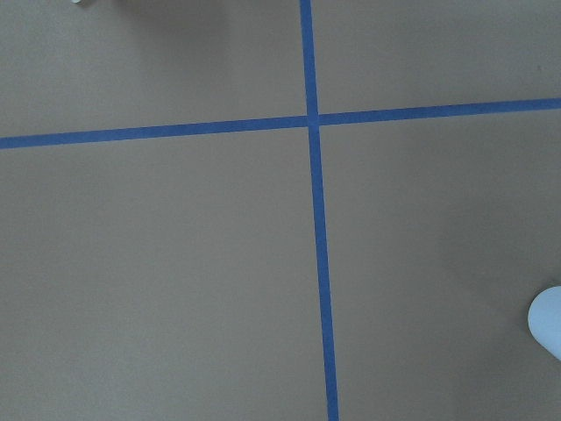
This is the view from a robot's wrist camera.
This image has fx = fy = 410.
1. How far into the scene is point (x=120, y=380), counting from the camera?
~375 mm
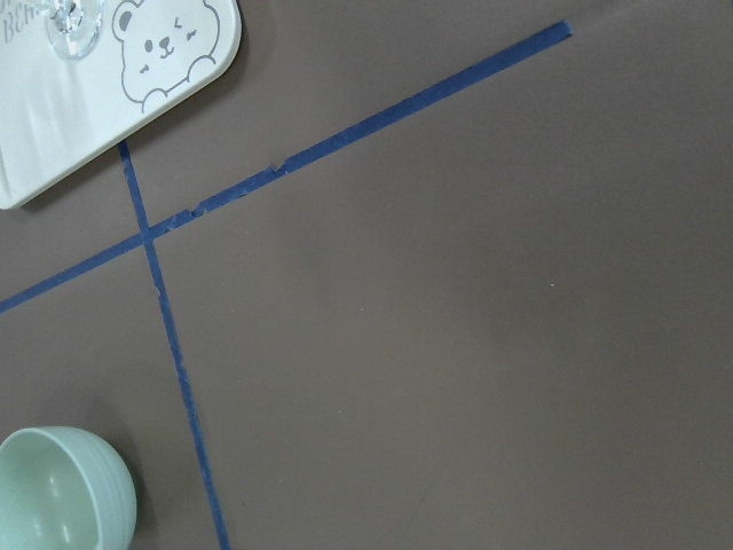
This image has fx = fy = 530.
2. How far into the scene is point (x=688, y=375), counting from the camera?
~254 mm
